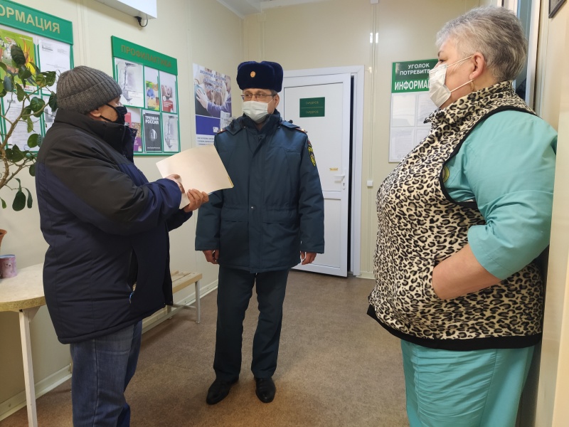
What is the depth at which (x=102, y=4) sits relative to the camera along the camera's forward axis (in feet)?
7.40

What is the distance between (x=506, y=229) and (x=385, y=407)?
4.81 ft

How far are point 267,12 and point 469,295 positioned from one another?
3812 millimetres

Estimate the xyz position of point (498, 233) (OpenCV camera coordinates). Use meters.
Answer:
(0.41, 0.04, 0.73)

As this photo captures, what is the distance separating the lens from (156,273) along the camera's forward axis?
129 centimetres

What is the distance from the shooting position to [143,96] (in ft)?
8.45

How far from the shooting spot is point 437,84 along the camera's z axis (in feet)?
3.26

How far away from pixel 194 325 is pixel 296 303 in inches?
34.8

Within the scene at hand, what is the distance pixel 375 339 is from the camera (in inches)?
101

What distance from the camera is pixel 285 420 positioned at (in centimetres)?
174

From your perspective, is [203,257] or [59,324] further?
[203,257]

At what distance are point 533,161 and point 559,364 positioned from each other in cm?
37

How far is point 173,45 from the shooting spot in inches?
113

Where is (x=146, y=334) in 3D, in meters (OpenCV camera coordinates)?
(-0.96, 0.83, 2.61)

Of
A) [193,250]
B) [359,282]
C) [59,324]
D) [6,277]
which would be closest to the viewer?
[59,324]

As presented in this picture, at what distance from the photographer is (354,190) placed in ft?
12.6

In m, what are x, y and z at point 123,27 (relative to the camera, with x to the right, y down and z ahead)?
(-1.03, -1.19, 2.41)

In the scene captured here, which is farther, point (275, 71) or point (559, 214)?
point (275, 71)

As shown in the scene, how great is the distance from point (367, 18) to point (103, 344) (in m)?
3.53

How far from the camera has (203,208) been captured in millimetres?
1837

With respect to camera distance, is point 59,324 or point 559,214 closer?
point 559,214

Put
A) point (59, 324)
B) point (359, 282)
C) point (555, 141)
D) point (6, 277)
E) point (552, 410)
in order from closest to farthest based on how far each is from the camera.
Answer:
point (552, 410), point (555, 141), point (59, 324), point (6, 277), point (359, 282)

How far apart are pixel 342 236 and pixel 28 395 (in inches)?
112
